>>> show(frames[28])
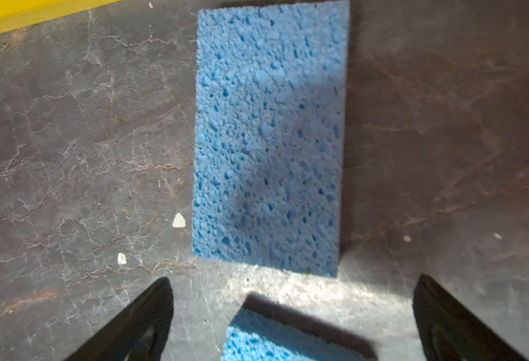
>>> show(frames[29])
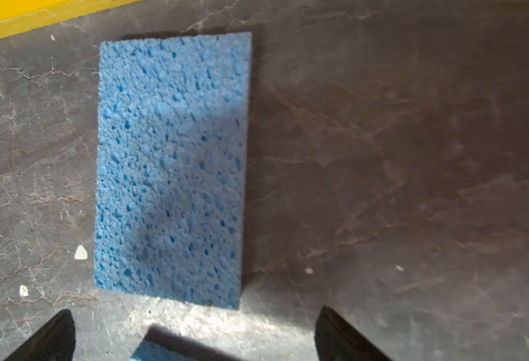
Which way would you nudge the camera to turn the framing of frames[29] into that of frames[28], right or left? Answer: Left
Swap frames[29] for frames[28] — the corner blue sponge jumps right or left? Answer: Right
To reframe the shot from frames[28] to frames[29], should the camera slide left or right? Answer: Right
